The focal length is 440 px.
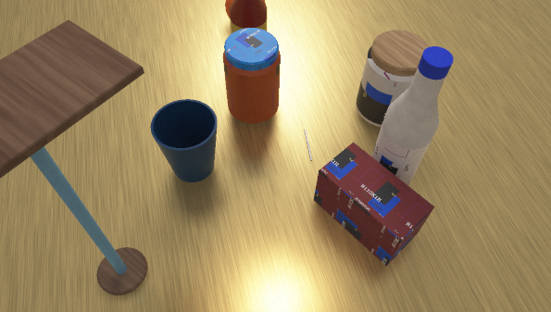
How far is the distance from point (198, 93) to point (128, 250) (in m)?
0.27

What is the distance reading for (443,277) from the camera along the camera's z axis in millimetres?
540

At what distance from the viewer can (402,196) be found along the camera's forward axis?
20.35 inches

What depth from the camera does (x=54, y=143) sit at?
643 mm

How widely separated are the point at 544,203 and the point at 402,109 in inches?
11.25

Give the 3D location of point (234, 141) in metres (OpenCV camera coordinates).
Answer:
(-0.060, -0.022, 0.652)

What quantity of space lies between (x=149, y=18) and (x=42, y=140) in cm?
58.7

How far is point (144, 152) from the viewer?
25.12 inches

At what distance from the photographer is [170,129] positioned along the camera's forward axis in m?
0.59

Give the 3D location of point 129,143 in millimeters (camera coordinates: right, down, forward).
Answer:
(-211, -19, 647)

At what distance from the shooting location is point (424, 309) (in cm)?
51.8

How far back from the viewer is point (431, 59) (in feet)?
1.40

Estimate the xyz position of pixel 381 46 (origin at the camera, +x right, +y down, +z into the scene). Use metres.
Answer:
(0.144, -0.148, 0.593)

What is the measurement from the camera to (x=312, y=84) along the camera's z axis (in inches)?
28.37

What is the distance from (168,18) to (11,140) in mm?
585

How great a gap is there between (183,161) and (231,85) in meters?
0.13

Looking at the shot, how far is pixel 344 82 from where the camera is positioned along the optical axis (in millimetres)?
725
